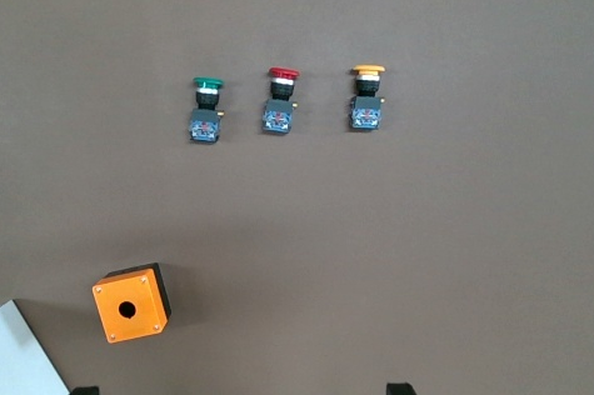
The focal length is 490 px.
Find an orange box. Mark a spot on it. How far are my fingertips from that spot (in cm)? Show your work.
Where the fingertips would meet: at (243, 393), depth: about 16.4 cm
Orange box: at (131, 301), depth: about 60.3 cm
Forward = object depth - fingertip depth = 60.3 - 16.4 = 43.9 cm
Right of the fingertips: about -16.8 cm
Down from the fingertips: about 4.6 cm
Straight-line distance = sqrt(forward^2 + right^2 + down^2) = sqrt(43.9^2 + (-16.8)^2 + 4.6^2) = 47.2 cm
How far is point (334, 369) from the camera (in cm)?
68.7
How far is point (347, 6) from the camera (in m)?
0.60
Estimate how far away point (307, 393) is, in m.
0.69
